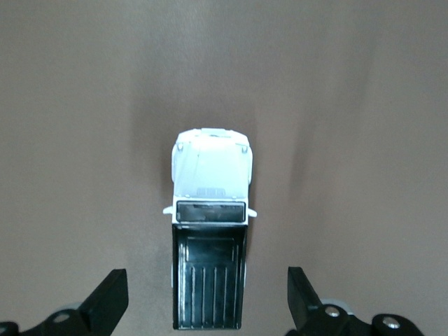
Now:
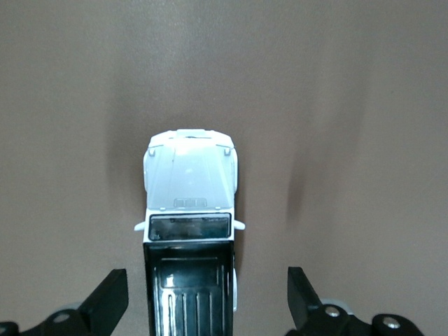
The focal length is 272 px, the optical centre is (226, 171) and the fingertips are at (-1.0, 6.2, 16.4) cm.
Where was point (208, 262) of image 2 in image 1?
[225, 241]
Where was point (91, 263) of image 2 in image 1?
[118, 242]
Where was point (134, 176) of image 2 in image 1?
[158, 164]
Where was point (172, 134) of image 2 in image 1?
[197, 132]
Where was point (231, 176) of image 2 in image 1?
[246, 171]
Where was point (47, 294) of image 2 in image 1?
[79, 268]
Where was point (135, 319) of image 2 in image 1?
[153, 293]
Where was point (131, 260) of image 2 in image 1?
[153, 241]
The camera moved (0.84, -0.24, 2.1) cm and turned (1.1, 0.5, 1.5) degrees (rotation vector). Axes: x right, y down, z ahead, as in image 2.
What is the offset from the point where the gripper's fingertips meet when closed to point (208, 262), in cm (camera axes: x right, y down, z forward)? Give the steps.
Same point in image 1: (225, 241)
Lens distortion: small
With the camera's turn undone = (225, 241) rotated by (-1.1, -0.5, -1.5) degrees = (225, 247)
Parallax in x = 225 - 208 = 17 px
Pixels from centre = 225 - 226 = -1 px
Depth = (focal length * move right - pixels from centre * move ahead) / parallax = (272 * 0.84 - (-1) * 2.1) / 17 = (228.48 - (-2.1)) / 17 = 230.58 / 17 = 13.6 cm
Right of the camera = (x - centre x) * depth / focal length = (208 - 226) * 13.6 / 272 = -0.9 cm
Down from the camera = (y - centre y) * depth / focal length = (262 - 171) * 13.6 / 272 = 4.5 cm
Offset = (right, down, depth) - fingertips = (-0.9, 4.5, 13.6) - (-1.0, 6.2, 16.4) = (0.1, -1.7, -2.8) cm
Would closing now pinch that exact spot? no
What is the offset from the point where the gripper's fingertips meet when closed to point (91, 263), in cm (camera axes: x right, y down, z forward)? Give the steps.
Same point in image 1: (118, 242)
Lens distortion: small
With the camera's turn undone = (118, 242) rotated by (-1.1, -0.5, -1.5) degrees = (117, 251)
Parallax in x = 117 - 91 = 26 px
Pixels from centre = 117 - 226 = -109 px
Depth = (focal length * move right - pixels from centre * move ahead) / parallax = (272 * 0.84 - (-109) * 2.1) / 26 = (228.48 - (-228.9)) / 26 = 457.38 / 26 = 17.6 cm
Right of the camera = (x - centre x) * depth / focal length = (91 - 226) * 17.6 / 272 = -8.7 cm
Down from the camera = (y - centre y) * depth / focal length = (263 - 171) * 17.6 / 272 = 6.0 cm
Offset = (right, down, depth) - fingertips = (-8.7, 6.0, 17.6) - (-1.0, 6.2, 16.4) = (-7.7, -0.2, 1.2) cm
Would closing now pinch that exact spot? no
